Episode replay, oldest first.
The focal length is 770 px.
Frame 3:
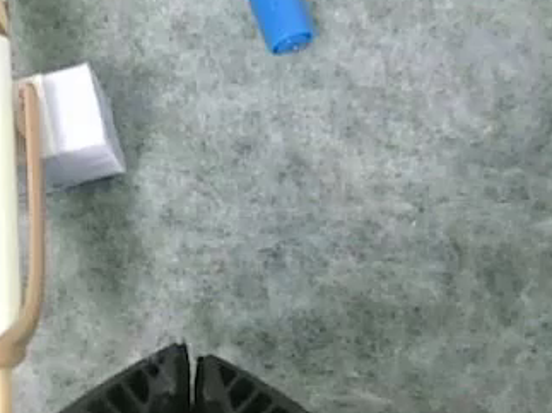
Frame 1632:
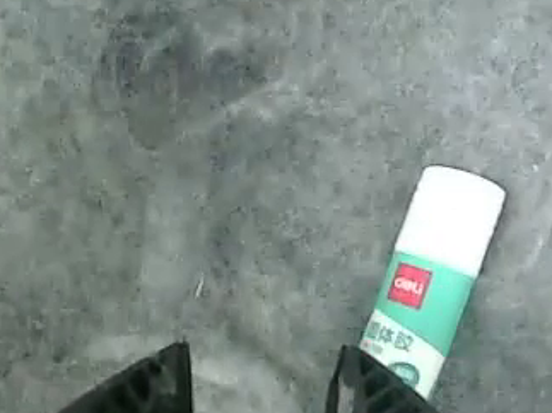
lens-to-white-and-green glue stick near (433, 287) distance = 181mm
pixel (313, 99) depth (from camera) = 202mm
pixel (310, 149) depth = 200mm
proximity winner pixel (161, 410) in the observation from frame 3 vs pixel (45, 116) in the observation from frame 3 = pixel (161, 410) in the observation from frame 3
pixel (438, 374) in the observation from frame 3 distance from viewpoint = 140mm
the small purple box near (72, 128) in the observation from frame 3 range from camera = 132mm
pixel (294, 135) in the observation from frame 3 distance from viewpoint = 148mm
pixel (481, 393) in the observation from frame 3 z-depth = 139mm
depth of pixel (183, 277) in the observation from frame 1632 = 196mm
